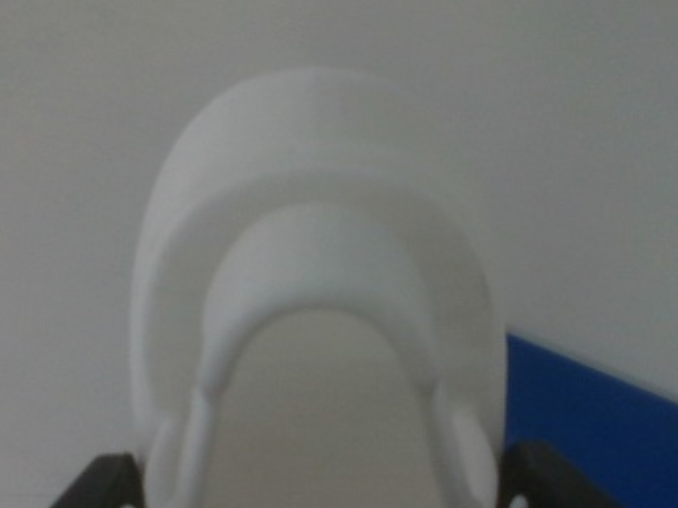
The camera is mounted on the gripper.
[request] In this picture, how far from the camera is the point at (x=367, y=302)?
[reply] Roughly 17.3 cm
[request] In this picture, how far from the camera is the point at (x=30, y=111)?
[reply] Roughly 18.8 cm
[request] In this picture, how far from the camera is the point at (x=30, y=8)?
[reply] Roughly 18.4 cm
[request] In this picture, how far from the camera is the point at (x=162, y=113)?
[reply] Roughly 19.2 cm
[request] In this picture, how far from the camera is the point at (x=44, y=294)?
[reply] Roughly 19.6 cm
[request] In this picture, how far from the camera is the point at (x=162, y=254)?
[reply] Roughly 19.3 cm
